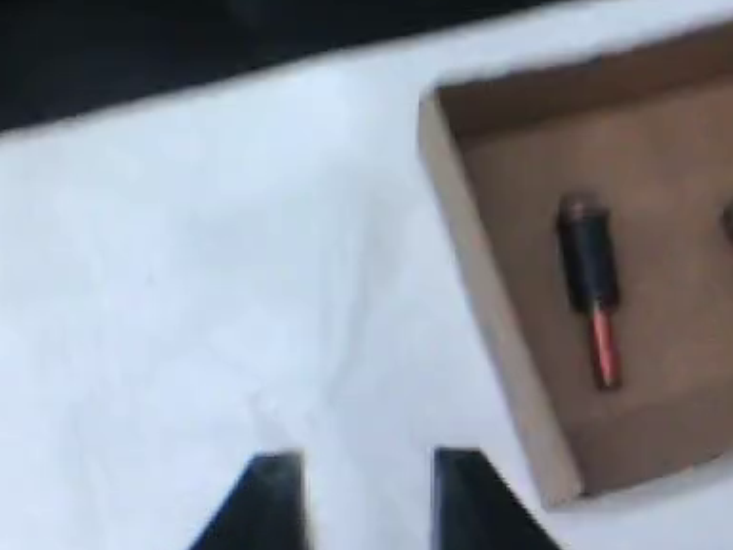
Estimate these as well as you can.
How far into the scene is the spot at (417, 474), counting from the camera? [cm] 31.2
Depth estimate for the spot at (35, 518), please. [cm] 31.0
how far is it the spot at (172, 461) to the spot at (176, 136)
[cm] 11.8
Find the distance between the spot at (172, 461) and the camera. [cm] 31.4
Find the distance between the spot at (80, 385) and the camera. [cm] 32.2
How far from the camera would you say the spot at (0, 219) is? [cm] 33.8
